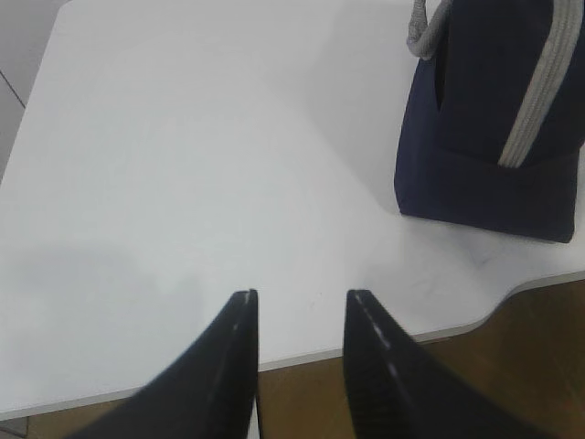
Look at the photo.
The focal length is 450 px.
- What's the distance to the curved cut-out seen at (512,293) from the camera position? Tell me briefly.
- It's about 35.7 cm away.
- How far away does the point at (298,132) sit from the point where this was shot? Tell me briefly.
- Around 48.9 cm.
- What's the range from the camera to the point at (409,290)? Tell me briefly.
- About 36.2 cm.
- Of the two, the point at (481,184) and the point at (564,47), which one is farther back? Tell me briefly.
- The point at (481,184) is the more distant one.
- From this vantage point, how far off is the point at (110,28)? Tell me briefly.
- The depth is 66.2 cm.
- Camera distance of the point at (432,294)? Tell me briefly.
- Its depth is about 35.8 cm.
